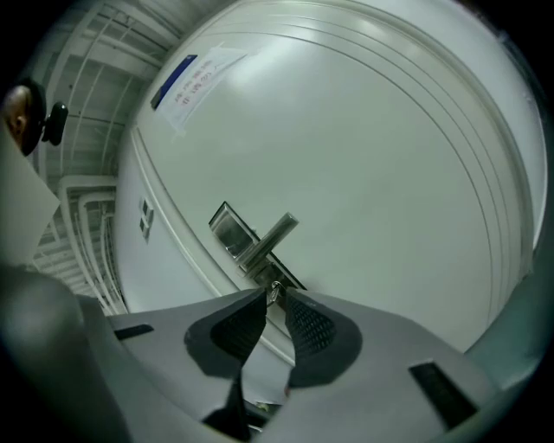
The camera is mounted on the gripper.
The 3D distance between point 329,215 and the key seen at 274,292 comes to 0.177 m.
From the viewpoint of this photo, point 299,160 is 0.206 m away.
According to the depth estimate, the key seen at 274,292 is 0.242 m from the camera.
